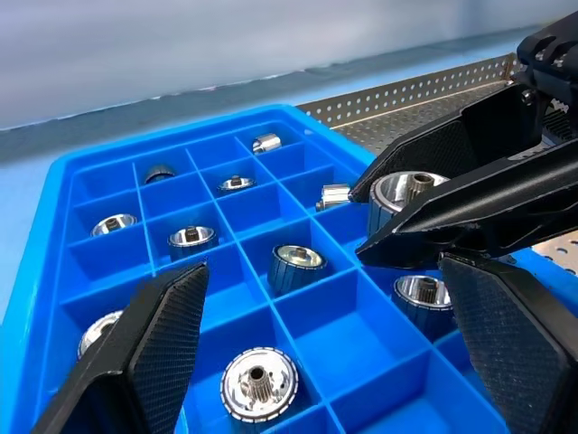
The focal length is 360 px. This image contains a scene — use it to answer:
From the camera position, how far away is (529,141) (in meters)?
0.14

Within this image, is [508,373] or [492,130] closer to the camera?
[508,373]

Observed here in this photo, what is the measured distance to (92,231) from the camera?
0.852 ft

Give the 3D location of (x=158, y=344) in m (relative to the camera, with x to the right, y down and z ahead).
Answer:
(-0.026, 0.025, 0.070)

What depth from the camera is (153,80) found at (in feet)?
1.90

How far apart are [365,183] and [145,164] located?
0.22 meters

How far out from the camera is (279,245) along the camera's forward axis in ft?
0.75

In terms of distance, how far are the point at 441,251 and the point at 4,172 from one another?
19.20 inches

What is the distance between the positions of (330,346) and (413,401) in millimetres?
46

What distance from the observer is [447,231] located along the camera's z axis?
9.7 cm

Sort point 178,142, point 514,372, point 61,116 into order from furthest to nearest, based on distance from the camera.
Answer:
1. point 61,116
2. point 178,142
3. point 514,372

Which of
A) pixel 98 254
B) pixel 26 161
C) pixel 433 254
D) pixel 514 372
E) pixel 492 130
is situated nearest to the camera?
pixel 514 372

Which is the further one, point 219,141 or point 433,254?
point 219,141

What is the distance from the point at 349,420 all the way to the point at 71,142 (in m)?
0.49

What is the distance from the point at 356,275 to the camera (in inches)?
7.39

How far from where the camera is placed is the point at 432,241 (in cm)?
10.1

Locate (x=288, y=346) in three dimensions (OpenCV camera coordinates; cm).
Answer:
(-0.1, 5.9, 16.3)

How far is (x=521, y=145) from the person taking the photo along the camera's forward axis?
0.14m

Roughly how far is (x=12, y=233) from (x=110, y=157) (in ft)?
0.36

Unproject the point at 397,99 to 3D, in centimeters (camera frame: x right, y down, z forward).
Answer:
(15.2, -16.7, 49.9)

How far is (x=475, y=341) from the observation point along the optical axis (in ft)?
0.28

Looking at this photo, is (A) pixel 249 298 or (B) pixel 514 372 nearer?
(B) pixel 514 372
